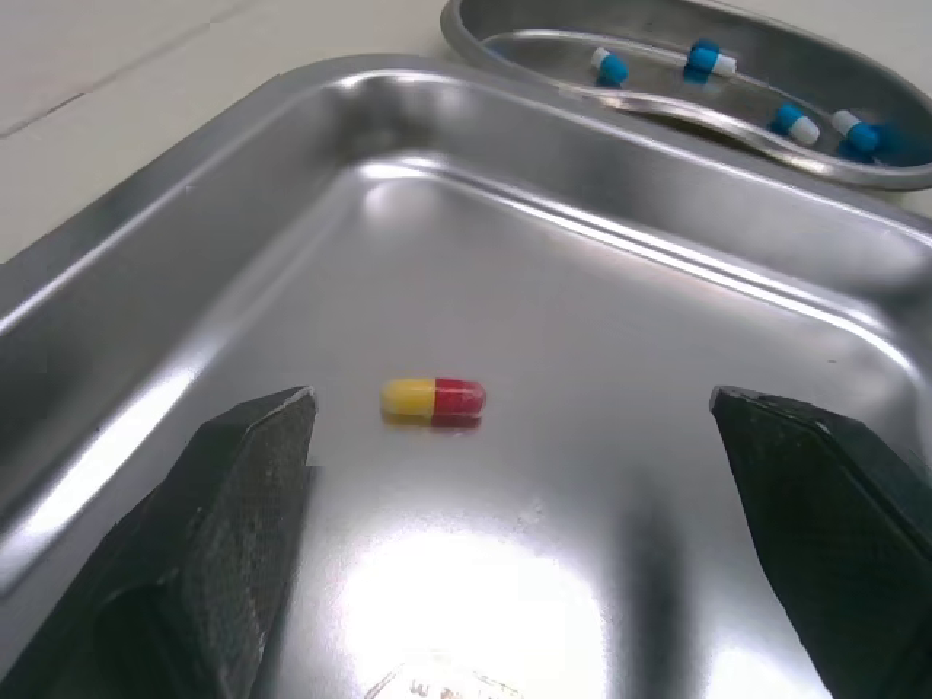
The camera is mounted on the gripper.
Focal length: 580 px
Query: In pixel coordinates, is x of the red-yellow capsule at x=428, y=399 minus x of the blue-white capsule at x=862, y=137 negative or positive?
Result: Negative
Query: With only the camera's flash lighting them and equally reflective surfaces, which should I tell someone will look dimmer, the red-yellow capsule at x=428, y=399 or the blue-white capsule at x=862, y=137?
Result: The blue-white capsule
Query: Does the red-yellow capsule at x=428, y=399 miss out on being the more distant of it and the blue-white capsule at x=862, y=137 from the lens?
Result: Yes
